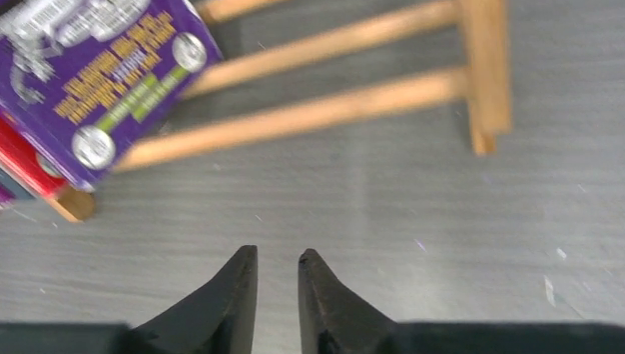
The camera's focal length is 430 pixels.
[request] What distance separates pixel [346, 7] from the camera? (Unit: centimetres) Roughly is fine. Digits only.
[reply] 31
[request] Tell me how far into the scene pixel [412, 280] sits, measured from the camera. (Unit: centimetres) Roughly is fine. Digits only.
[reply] 30
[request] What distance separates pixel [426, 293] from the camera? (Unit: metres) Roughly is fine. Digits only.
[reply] 0.30
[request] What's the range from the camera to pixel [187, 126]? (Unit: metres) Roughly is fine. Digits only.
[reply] 0.36
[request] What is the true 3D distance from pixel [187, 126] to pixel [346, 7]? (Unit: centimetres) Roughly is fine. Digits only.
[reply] 16
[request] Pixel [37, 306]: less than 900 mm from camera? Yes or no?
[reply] yes
